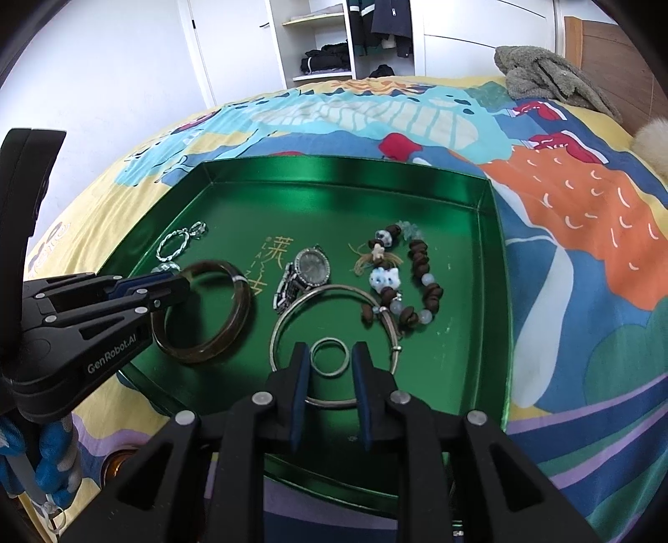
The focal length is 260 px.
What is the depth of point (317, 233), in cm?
19.0
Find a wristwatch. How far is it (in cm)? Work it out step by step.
Position in the image: (309, 270)
Edges: (276, 292), (327, 258)
Size in pixels = √((327 − 276)² + (292 − 258)²) = 61 px
Real size ≈ 3.8 cm
Distance from the camera = focal length × real size ÷ size in pixels = 260 × 3.8 ÷ 61 = 16.2 cm
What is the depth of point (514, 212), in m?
0.157
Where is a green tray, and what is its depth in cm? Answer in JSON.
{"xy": [265, 208], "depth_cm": 22.0}
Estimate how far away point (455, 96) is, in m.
0.442
